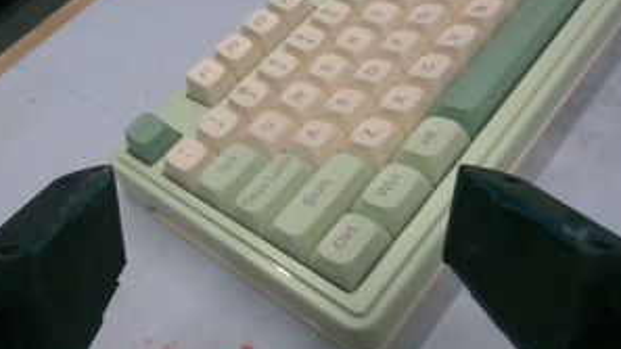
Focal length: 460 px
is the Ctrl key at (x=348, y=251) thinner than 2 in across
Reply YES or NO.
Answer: YES
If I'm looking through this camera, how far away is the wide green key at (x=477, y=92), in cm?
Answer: 15.7 cm
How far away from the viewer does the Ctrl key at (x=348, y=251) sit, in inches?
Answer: 5.4 in
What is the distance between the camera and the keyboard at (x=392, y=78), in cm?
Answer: 17.5 cm
